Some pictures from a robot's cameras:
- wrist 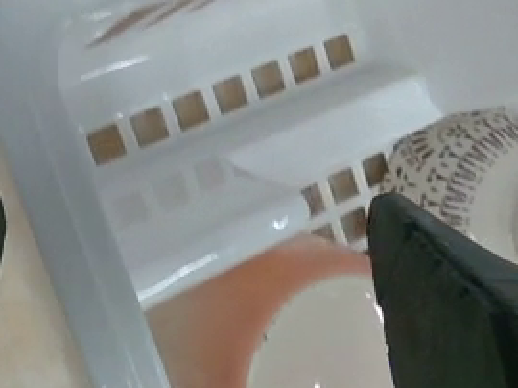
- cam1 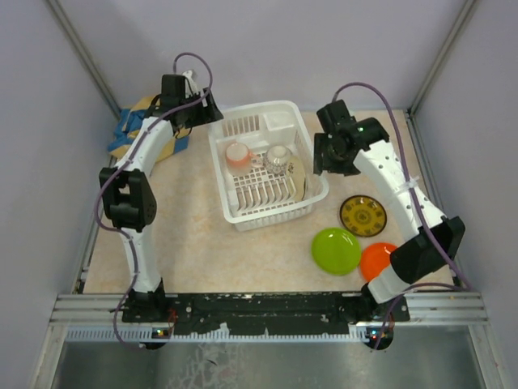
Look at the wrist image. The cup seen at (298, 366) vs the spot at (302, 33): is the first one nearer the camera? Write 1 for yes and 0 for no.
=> 1
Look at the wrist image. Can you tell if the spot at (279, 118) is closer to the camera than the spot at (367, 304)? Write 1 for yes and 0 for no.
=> 0
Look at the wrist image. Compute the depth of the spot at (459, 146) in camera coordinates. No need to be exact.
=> 34 centimetres.
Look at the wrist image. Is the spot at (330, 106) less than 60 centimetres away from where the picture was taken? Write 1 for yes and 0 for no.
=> 1
